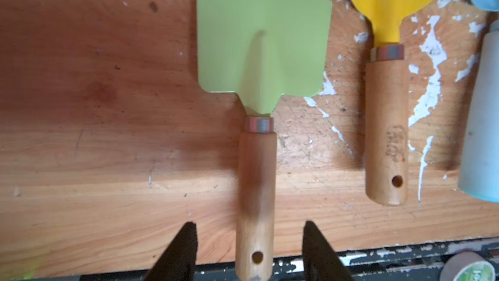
Q: To reach the pale-green metal hand trowel, does the wooden handle need to go left or right, judging by the image?
A: Left.
Q: To move toward the wooden handle, should the gripper go up or down in the image?
A: Up.
Q: Considering only the vertical axis of the image, is the pale-green metal hand trowel down or up from the wooden handle?
A: Up.
Q: Is it true that advancing the gripper 10 cm would make its fingertips overshoot the pale-green metal hand trowel? (yes/no)
A: Yes.
